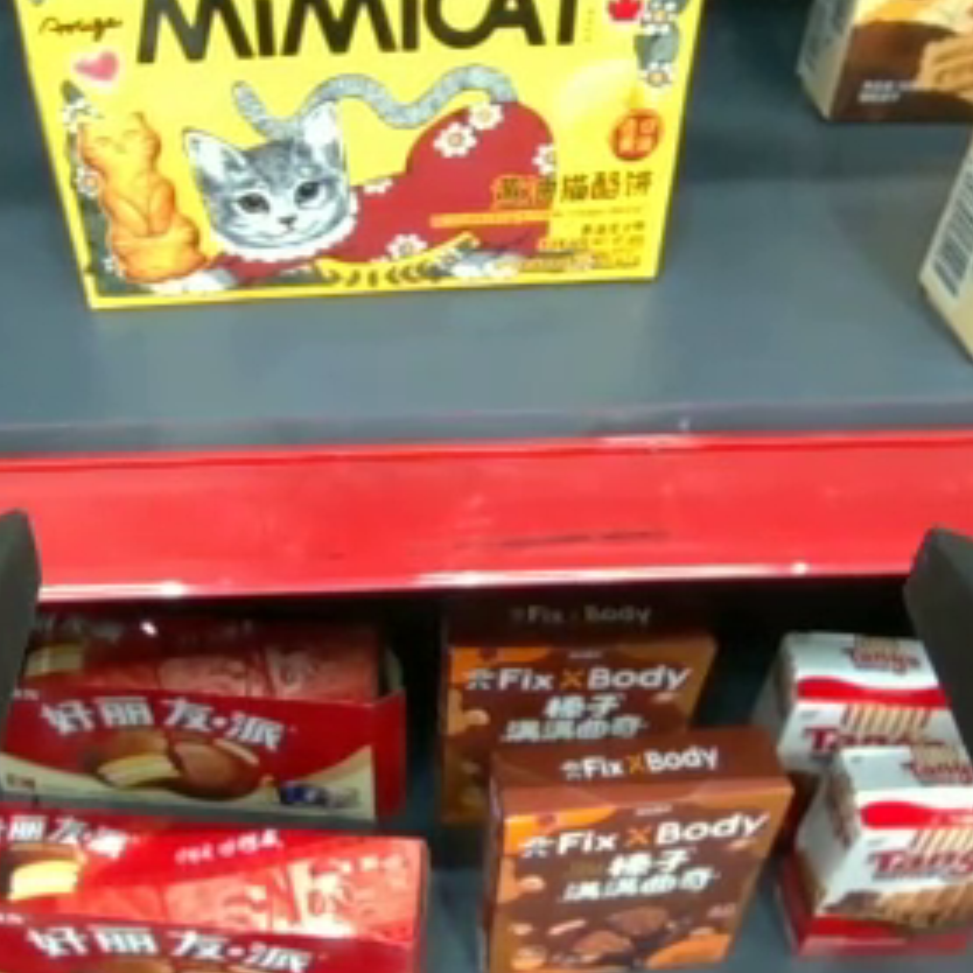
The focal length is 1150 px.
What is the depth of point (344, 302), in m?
0.362
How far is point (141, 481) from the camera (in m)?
0.317
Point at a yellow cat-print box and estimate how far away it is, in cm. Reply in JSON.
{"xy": [351, 120], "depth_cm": 32.2}
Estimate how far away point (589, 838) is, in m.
0.628
